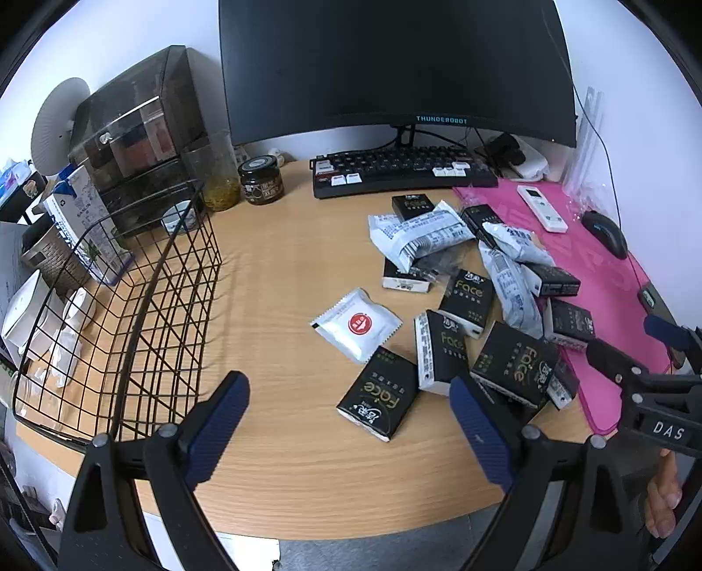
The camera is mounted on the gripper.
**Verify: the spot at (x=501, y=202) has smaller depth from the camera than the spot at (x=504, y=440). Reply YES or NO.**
NO

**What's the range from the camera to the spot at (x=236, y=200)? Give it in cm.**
41.2

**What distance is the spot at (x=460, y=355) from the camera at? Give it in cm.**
19.6

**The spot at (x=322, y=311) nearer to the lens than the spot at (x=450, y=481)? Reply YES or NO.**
NO

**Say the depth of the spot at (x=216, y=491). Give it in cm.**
16.2

